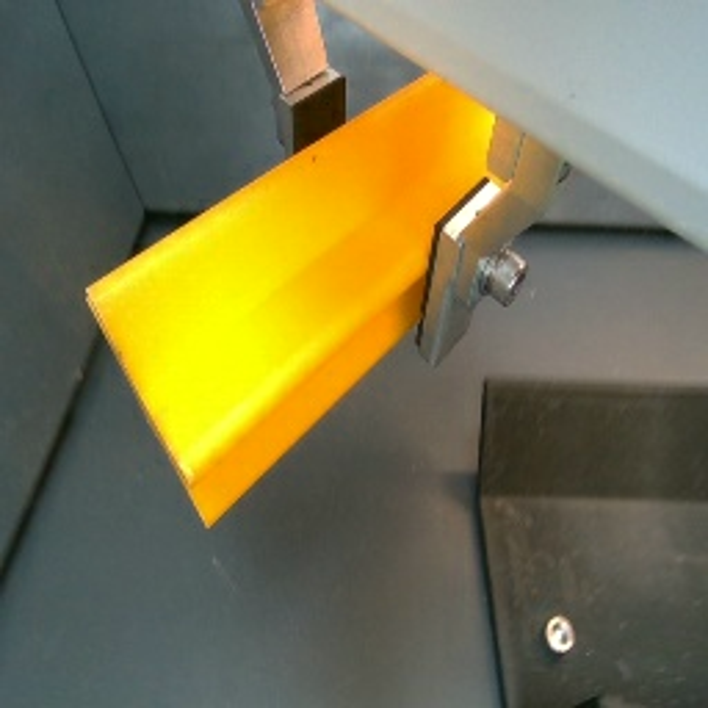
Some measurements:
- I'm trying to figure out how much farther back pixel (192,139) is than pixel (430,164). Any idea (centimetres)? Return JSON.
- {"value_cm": 14.4}
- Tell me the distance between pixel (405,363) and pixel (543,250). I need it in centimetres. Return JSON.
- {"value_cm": 12.3}
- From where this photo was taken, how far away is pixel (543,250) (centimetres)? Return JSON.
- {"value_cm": 28.8}
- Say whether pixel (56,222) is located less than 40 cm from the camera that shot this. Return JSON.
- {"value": true}
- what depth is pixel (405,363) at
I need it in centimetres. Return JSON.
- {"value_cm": 24.2}
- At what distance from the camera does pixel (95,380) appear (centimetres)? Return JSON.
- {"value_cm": 23.5}
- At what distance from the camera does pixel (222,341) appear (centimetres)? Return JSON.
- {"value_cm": 11.2}
